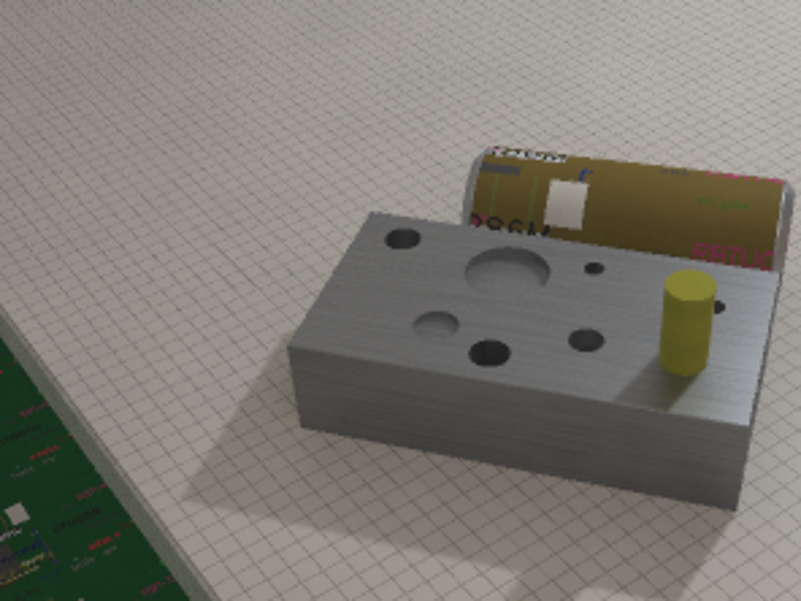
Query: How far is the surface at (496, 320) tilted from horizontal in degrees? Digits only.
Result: 0
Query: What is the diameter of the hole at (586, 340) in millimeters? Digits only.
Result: 13
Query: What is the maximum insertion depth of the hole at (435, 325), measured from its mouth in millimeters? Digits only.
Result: 3
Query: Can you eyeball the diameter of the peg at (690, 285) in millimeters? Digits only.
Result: 18
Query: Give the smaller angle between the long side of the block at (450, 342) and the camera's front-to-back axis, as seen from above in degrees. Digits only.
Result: 68
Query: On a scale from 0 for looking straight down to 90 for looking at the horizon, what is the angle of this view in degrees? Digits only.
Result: 52
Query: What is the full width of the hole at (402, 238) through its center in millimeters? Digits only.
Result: 15
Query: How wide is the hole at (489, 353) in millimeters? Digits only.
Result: 15
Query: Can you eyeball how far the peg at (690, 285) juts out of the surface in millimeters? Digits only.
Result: 33
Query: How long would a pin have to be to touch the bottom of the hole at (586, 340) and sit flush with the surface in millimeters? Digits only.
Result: 8
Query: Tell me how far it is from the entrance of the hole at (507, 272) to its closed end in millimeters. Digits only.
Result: 4
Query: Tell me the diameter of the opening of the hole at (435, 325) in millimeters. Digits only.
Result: 17
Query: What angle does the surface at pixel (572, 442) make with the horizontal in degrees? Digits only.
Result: 90
